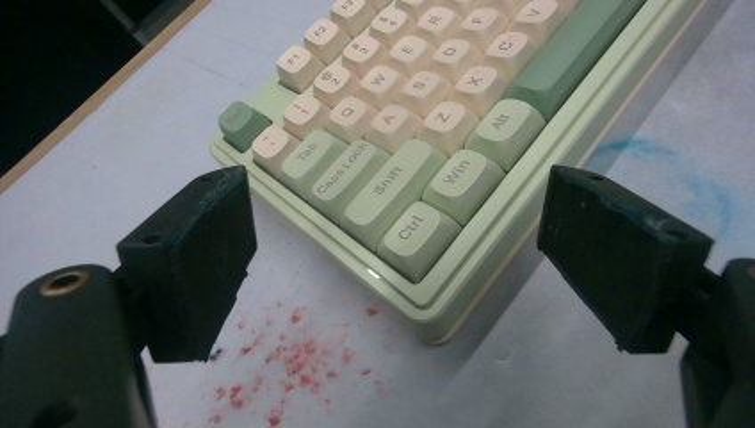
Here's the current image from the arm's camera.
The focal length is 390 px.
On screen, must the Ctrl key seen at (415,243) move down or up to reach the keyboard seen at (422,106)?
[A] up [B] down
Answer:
[A]
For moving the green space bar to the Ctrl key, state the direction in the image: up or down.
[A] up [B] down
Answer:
[B]
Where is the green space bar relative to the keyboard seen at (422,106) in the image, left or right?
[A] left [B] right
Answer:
[B]
